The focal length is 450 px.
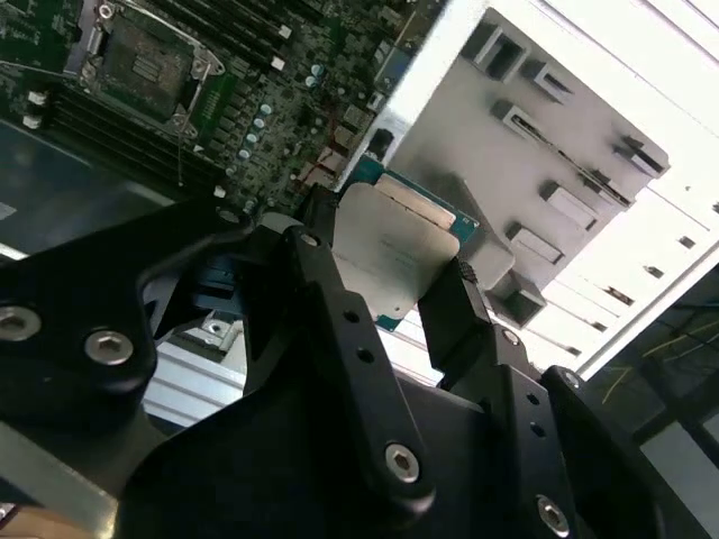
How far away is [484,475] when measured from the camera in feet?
0.255

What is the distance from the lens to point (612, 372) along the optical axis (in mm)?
1568

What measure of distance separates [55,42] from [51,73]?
2.4 cm

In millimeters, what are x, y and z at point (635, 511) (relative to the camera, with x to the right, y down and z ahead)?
(54, 47, 85)

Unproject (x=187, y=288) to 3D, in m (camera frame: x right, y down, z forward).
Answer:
(-0.040, 0.005, 0.103)

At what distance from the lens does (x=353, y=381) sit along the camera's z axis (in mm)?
73

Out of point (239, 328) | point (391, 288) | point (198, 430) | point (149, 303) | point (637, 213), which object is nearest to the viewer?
point (198, 430)

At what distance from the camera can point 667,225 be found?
42.8cm

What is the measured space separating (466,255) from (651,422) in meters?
1.894

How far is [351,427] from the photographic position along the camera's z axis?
0.216ft

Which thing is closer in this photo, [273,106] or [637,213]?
[273,106]

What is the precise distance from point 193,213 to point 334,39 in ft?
0.906

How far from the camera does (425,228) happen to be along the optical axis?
14.5cm

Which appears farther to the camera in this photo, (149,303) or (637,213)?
(637,213)

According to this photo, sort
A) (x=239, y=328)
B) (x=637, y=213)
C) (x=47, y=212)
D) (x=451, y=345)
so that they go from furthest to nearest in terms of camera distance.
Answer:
(x=637, y=213) > (x=47, y=212) > (x=239, y=328) > (x=451, y=345)

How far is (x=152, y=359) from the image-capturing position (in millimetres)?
66

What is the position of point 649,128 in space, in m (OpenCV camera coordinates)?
(0.253, -0.120, 0.382)

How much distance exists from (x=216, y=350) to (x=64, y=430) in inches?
9.09

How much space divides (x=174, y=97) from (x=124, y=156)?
70mm

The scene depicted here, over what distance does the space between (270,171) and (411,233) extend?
0.260 metres

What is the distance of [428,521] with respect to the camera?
0.208ft

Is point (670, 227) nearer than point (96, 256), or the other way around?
point (96, 256)

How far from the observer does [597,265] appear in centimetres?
44.8
